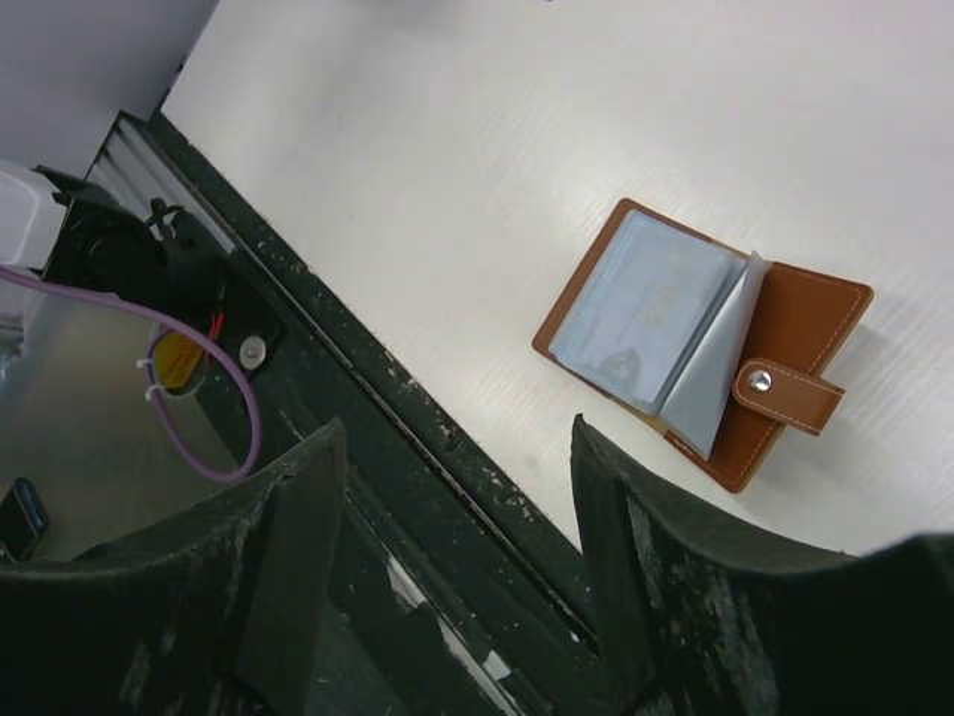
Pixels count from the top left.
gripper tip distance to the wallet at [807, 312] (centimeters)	18.5
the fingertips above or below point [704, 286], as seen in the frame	below
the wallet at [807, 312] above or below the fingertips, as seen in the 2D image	above
